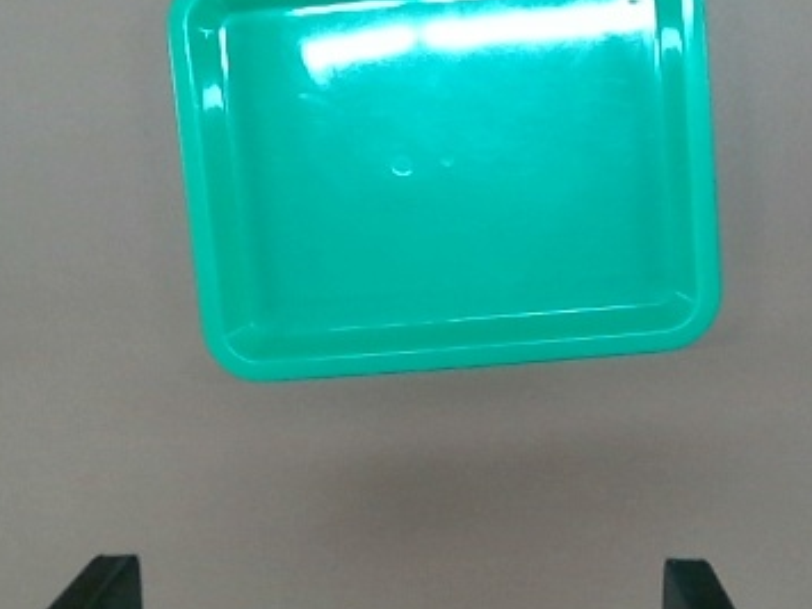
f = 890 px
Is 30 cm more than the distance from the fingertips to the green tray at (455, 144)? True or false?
False.
